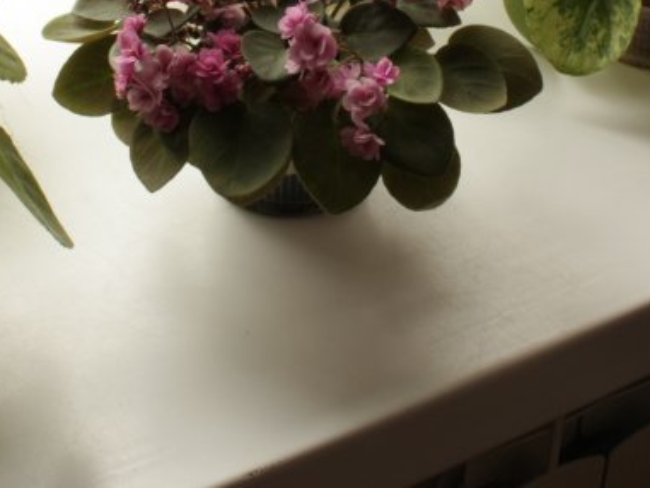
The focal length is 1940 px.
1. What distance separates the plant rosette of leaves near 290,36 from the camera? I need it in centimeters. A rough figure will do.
I'd say 91 centimeters.
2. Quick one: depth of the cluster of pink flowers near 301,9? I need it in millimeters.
Maybe 918 millimeters.
